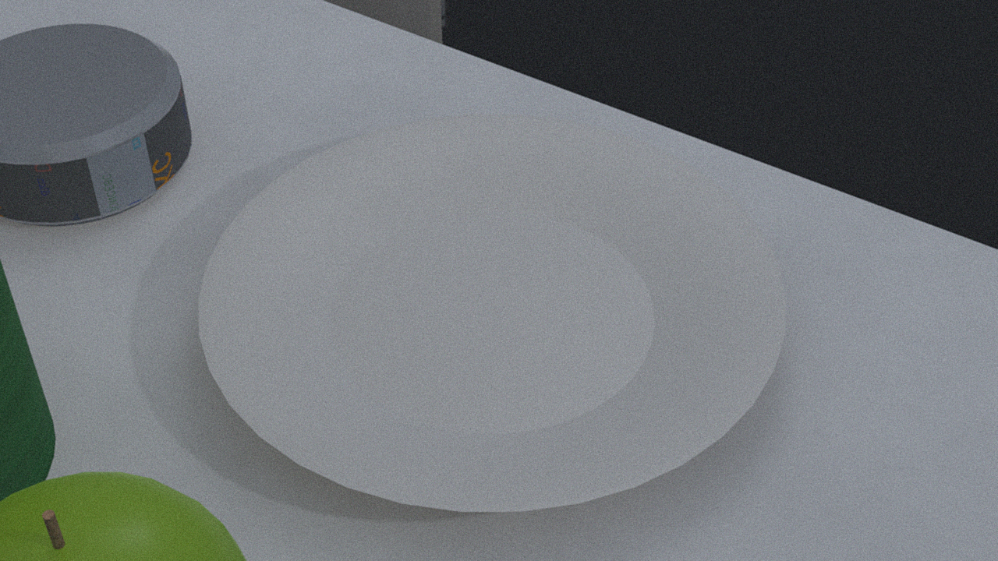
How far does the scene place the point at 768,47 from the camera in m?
1.809

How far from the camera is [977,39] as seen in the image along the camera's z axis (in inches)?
71.79

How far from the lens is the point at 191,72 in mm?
553

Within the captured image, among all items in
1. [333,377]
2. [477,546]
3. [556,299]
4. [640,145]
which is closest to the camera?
[477,546]

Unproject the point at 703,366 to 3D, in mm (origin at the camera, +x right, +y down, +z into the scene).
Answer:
(61, 26, 412)

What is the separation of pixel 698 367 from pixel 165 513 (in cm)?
17.4

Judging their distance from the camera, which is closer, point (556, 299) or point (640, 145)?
point (556, 299)

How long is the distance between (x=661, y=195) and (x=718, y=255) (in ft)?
0.116

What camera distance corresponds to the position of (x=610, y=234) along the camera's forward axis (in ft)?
1.535

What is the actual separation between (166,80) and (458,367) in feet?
0.515

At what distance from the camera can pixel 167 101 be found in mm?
480

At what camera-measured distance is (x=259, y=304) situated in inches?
16.99

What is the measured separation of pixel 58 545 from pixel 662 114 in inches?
57.54

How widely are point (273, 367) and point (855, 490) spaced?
0.174m

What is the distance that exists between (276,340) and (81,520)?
0.132 metres

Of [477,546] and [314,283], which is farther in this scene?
[314,283]

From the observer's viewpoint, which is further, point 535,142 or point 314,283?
point 535,142

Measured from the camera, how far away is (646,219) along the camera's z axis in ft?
1.530

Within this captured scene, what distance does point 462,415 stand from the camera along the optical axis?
40.8 centimetres

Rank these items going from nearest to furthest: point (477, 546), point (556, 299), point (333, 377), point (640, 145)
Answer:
point (477, 546)
point (333, 377)
point (556, 299)
point (640, 145)

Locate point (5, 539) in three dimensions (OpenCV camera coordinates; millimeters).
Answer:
(-105, 55, 293)

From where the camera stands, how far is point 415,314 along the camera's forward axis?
440mm

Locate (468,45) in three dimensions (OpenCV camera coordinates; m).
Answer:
(-0.040, -0.311, 1.815)
